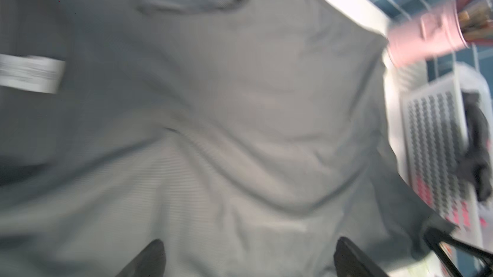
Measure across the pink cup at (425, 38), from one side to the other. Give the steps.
Physical size ~ 9.0 cm
Edges: (418, 14), (431, 57)
Apparent size = sqrt((431 - 418)**2 + (57 - 14)**2) = 45 px
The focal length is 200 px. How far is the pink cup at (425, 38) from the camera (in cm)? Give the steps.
Depth = focal length * physical size / apparent size = 200 * 9.0 / 45 = 40.0 cm
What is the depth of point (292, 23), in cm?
30.8
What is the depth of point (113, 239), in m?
0.166
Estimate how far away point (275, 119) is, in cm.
27.2
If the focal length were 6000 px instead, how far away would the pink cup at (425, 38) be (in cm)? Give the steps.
Depth = focal length * physical size / apparent size = 6000 * 9.0 / 45 = 1200.0 cm
